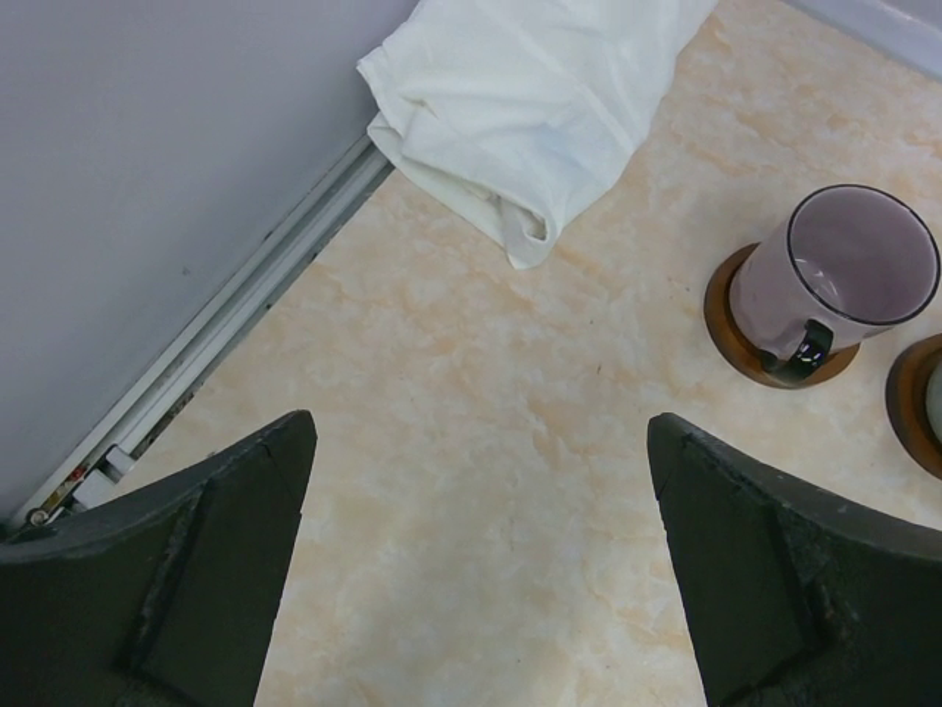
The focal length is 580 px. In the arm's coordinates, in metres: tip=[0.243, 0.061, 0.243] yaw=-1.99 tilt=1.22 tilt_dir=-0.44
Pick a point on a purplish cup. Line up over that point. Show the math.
Purplish cup: pixel (839, 273)
Spot straight below the gripper: (467, 507)
Gap right in the image: about 0.252 m
Gap up in the image: about 0.151 m
Image right, in the arm's axes = (cos(yaw), sin(yaw)) = (cos(-1.99), sin(-1.99)) = (-0.407, -0.913)
Image up, in the arm's axes = (-sin(yaw), cos(yaw)) = (0.913, -0.407)
Move = gap right * image right + gap up * image up = 0.252 * (-0.407, -0.913) + 0.151 * (0.913, -0.407) = (0.035, -0.292) m
Target = tip + move = (0.243, 0.061) + (0.035, -0.292) = (0.278, -0.231) m
Distance to move = sqrt(0.035^2 + (-0.292)^2) = 0.294 m
Lined up already (within 0.02 m)? 0.294 >= 0.02, so no
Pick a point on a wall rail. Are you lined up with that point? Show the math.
Wall rail: pixel (221, 317)
Spot straight below the gripper: (467, 507)
Gap right in the image: about -0.177 m
Gap up in the image: about 0.132 m
Image right, in the arm's axes = (cos(yaw), sin(yaw)) = (cos(-1.99), sin(-1.99)) = (-0.407, -0.913)
Image up, in the arm's axes = (-sin(yaw), cos(yaw)) = (0.913, -0.407)
Move = gap right * image right + gap up * image up = -0.177 * (-0.407, -0.913) + 0.132 * (0.913, -0.407) = (0.193, 0.108) m
Target = tip + move = (0.243, 0.061) + (0.193, 0.108) = (0.436, 0.169) m
Distance to move = sqrt(0.193^2 + 0.108^2) = 0.221 m
Lined up (within 0.02 m)? 0.221 >= 0.02, so no
